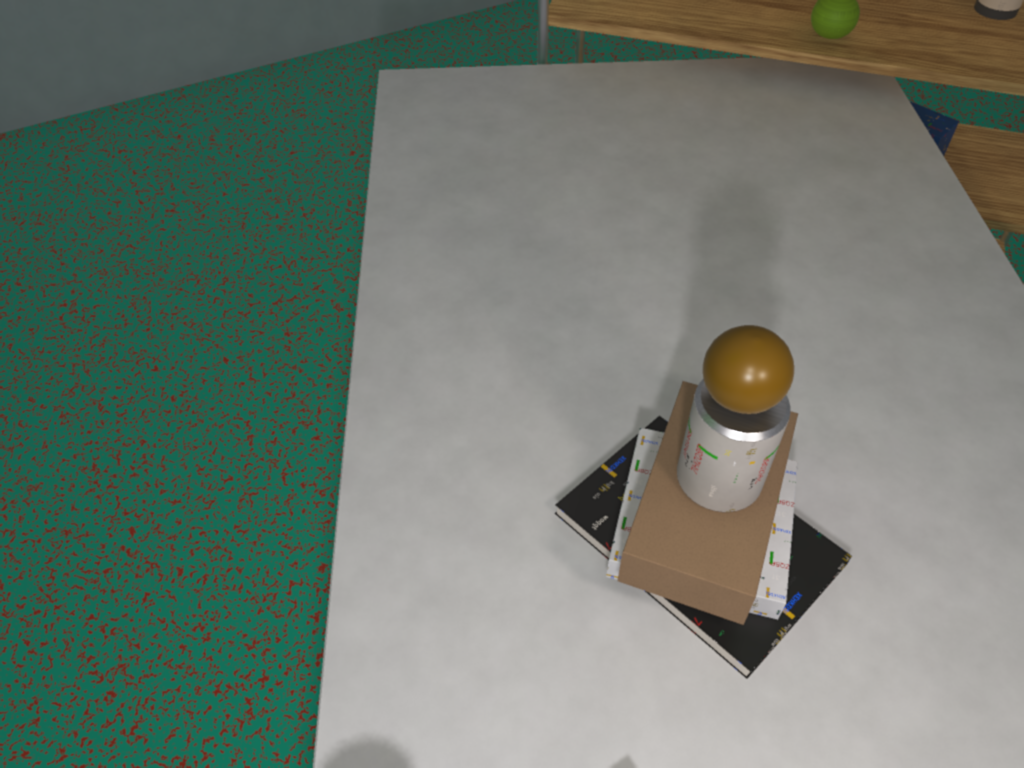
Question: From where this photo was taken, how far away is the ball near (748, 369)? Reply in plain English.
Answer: Somewhere near 61.6 centimeters.

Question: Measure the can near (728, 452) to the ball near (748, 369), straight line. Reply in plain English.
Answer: It comes to 8.2 centimeters.

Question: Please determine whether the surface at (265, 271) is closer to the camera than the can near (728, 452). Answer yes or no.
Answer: no

